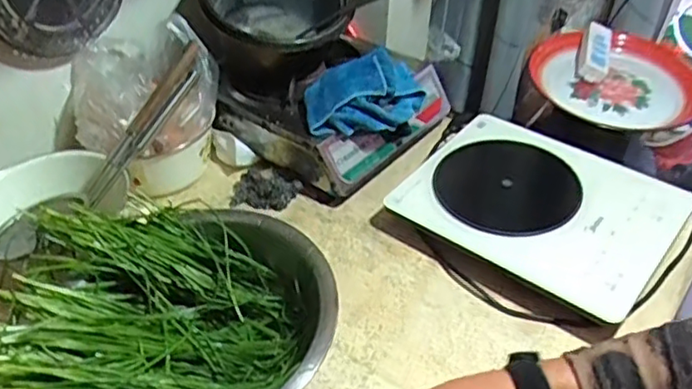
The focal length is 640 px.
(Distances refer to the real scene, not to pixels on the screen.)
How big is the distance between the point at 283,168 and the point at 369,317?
302 mm

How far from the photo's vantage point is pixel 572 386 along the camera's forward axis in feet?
1.300

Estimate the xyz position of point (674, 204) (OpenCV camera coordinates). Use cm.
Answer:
(45.8, 1.3, 88.7)

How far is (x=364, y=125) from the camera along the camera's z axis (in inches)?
36.94

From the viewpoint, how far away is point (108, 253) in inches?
29.36

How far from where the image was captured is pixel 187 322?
0.755 meters

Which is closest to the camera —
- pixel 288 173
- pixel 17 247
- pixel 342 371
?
pixel 342 371

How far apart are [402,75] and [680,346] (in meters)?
0.676

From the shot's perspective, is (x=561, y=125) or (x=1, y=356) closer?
(x=1, y=356)

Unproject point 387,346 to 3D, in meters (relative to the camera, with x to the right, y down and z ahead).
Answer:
(0.050, 0.186, 0.781)

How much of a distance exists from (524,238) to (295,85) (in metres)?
0.430

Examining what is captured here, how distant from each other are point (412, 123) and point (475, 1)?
31.0 centimetres

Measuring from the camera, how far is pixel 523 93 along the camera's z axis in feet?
4.415

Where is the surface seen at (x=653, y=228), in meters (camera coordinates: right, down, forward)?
(0.427, 0.048, 0.885)

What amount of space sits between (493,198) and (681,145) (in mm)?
1297

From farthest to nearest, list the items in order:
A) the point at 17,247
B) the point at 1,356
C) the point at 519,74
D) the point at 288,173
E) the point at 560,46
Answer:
the point at 560,46, the point at 519,74, the point at 288,173, the point at 17,247, the point at 1,356

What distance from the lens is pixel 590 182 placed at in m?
0.901

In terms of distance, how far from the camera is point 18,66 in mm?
868

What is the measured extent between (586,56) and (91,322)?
105.8 cm

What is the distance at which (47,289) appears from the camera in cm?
71.1

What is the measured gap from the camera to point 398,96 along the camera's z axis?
3.156 ft

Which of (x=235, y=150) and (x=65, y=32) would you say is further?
(x=235, y=150)

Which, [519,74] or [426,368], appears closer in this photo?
[426,368]
